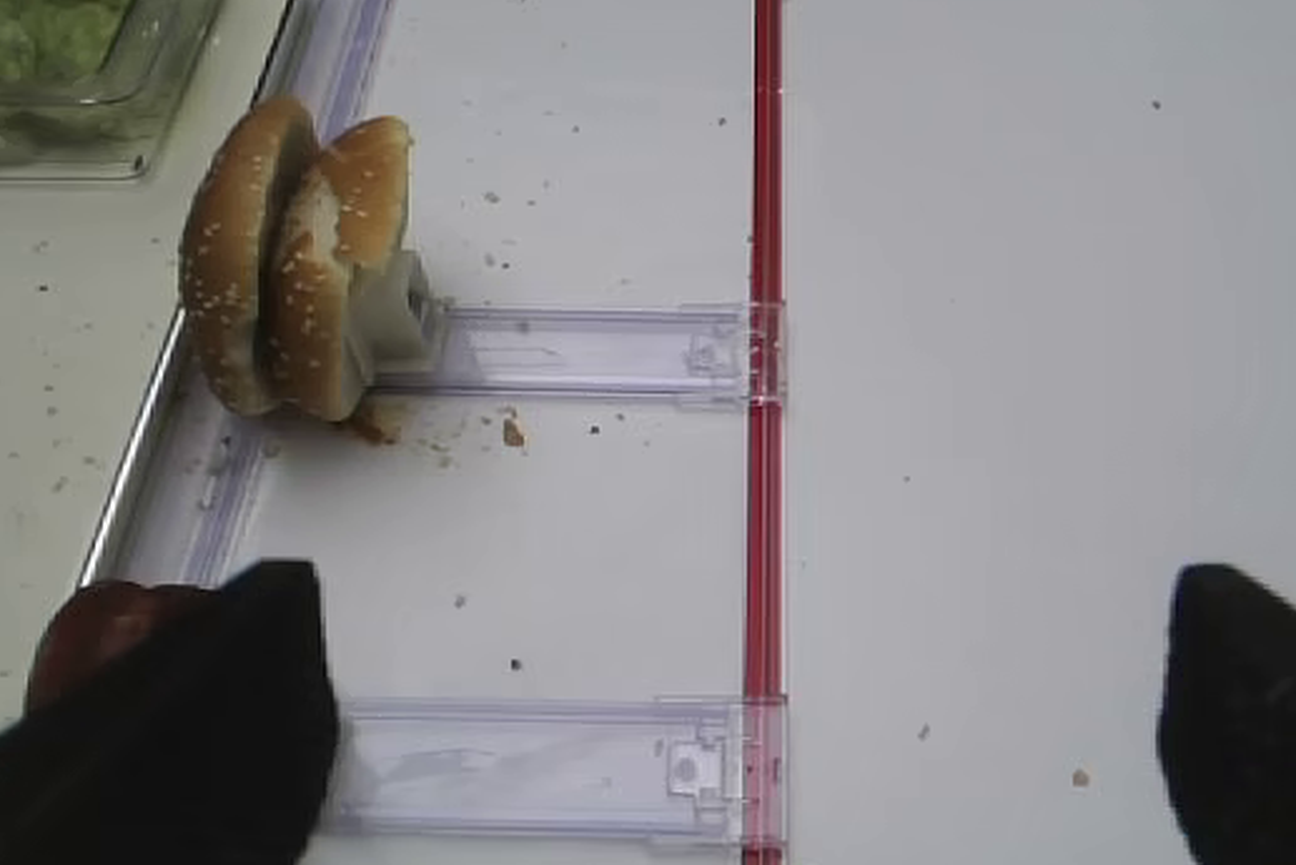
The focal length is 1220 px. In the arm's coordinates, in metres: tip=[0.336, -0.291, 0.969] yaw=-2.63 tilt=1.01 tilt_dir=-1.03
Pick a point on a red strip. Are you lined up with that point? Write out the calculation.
Red strip: pixel (760, 384)
Where the gripper would land if it went straight down: below the picture
Offset right in the picture ≈ -0.002 m
Offset up in the picture ≈ 0.178 m
Picture right, in the arm's axes = (cos(yaw), sin(yaw)) = (cos(-2.63), sin(-2.63)) = (-0.872, -0.490)
Picture up, in the arm's axes = (-sin(yaw), cos(yaw)) = (0.490, -0.872)
Move = offset right × picture right + offset up × picture up = -0.002 × (-0.872, -0.490) + 0.178 × (0.490, -0.872) = (0.089, -0.154) m
Target = tip + move = (0.336, -0.291) + (0.089, -0.154) = (0.425, -0.445) m
Distance to move = √(0.089² + (-0.154)²) = 0.178 m
Lined up (within 0.02 m)? 0.178 ≥ 0.02, so no
